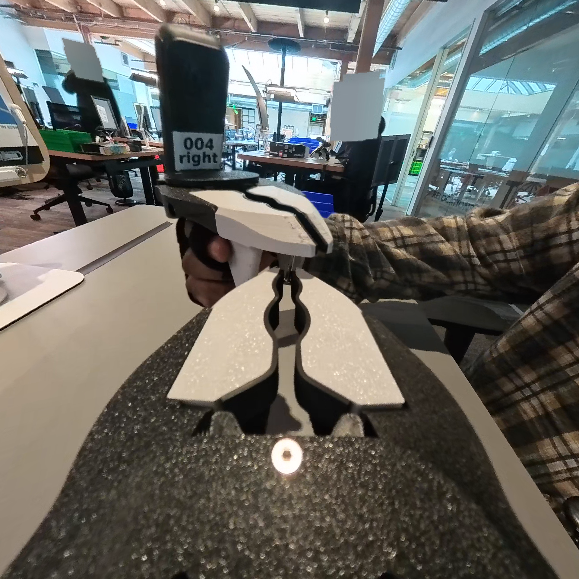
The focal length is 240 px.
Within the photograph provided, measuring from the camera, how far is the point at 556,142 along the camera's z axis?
7.291ft

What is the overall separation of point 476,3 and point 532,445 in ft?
16.31

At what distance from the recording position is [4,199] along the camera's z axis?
2877mm

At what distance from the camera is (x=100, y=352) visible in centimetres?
27.8

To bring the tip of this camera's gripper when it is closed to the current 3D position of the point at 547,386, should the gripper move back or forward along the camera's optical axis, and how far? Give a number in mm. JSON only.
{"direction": "forward", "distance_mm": 128}

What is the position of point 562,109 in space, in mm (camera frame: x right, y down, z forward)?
(2458, -1620, 2184)

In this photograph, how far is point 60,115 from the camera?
271.6 centimetres

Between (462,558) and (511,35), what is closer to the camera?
(462,558)

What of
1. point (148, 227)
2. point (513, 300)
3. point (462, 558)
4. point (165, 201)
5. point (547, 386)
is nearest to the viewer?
point (462, 558)

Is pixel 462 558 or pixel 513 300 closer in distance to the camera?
pixel 462 558

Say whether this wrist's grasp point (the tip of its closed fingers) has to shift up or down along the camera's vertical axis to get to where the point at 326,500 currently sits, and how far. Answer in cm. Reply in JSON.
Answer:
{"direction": "down", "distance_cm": 4.8}

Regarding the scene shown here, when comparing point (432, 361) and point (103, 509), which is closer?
point (103, 509)

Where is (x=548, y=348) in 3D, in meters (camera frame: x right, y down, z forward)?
(0.290, 0.066, 0.273)

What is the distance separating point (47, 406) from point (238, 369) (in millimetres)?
268

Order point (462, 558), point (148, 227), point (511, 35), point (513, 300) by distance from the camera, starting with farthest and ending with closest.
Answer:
1. point (511, 35)
2. point (148, 227)
3. point (513, 300)
4. point (462, 558)

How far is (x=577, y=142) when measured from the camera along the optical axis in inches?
81.19

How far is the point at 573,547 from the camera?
0.575 feet

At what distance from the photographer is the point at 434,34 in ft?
13.06

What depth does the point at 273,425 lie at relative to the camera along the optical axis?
228 mm

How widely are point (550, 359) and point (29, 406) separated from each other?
0.53 meters

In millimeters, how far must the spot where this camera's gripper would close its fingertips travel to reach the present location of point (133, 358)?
238

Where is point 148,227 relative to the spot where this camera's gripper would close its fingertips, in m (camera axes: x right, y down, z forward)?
(-0.364, -0.151, 0.484)

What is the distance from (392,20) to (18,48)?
7.13 m

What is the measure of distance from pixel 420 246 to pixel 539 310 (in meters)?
0.15

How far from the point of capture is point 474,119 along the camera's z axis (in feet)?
9.97

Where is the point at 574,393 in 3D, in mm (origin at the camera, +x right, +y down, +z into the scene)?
(297, 108, 253)

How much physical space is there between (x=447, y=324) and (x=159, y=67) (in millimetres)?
552
